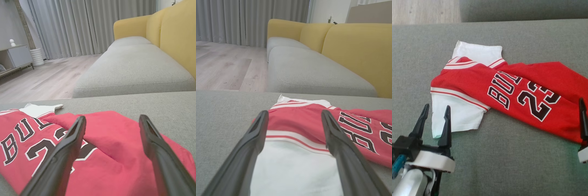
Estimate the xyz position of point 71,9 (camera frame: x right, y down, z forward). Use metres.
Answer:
(-0.611, -2.073, 3.328)

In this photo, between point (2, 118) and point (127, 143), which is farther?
point (2, 118)

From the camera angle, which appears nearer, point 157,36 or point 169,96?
point 169,96

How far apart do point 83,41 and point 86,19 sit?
490mm

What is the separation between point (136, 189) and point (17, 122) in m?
0.24

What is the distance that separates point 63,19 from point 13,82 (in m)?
2.12

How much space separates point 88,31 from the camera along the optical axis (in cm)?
346.4

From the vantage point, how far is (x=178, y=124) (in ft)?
0.72

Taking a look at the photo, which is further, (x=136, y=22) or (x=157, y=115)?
(x=136, y=22)

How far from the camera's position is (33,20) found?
3611 millimetres

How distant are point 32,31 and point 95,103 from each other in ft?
12.87

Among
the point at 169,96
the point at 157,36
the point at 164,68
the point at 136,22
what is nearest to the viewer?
the point at 169,96

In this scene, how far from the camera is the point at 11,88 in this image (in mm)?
1988

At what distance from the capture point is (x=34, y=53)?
10.267 feet

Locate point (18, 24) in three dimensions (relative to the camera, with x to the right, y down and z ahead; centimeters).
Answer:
(-170.8, -157.2, 311.1)

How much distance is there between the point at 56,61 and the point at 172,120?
142.70 inches

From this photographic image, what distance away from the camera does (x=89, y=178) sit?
0.490 ft

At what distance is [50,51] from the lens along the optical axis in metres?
3.88

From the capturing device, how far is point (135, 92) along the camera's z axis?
544 millimetres

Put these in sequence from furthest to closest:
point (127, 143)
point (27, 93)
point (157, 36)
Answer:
point (27, 93), point (157, 36), point (127, 143)

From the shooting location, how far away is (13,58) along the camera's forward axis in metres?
2.50

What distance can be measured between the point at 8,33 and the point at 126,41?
2.41m

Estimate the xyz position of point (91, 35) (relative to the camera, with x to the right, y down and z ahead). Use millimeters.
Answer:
(-143, -1555, 3481)
